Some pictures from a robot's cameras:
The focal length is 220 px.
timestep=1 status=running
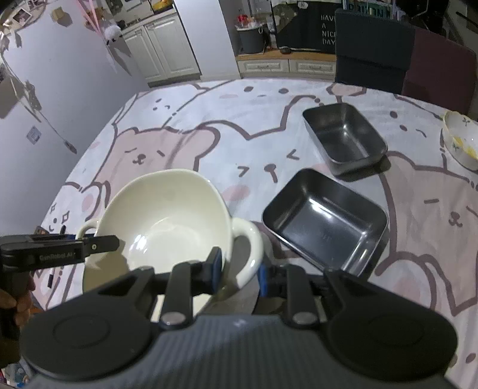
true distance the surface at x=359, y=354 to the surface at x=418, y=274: 27.2 centimetres
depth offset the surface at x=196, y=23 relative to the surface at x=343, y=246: 127.5 centimetres
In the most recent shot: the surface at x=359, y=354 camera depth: 3.8 centimetres
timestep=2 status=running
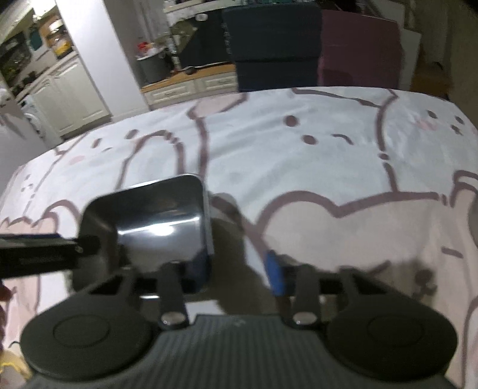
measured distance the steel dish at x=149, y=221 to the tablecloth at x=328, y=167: 19.3 centimetres
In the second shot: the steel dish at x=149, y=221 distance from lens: 20.1 centimetres
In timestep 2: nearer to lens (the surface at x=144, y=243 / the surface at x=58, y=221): the surface at x=144, y=243
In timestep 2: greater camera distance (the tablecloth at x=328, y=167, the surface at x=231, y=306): the tablecloth at x=328, y=167
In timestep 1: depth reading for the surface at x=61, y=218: 41.4 centimetres
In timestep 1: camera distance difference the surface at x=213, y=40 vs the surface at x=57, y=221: 125.7 centimetres
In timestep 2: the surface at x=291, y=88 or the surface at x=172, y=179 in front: the surface at x=172, y=179
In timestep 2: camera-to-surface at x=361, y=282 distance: 7.5 centimetres
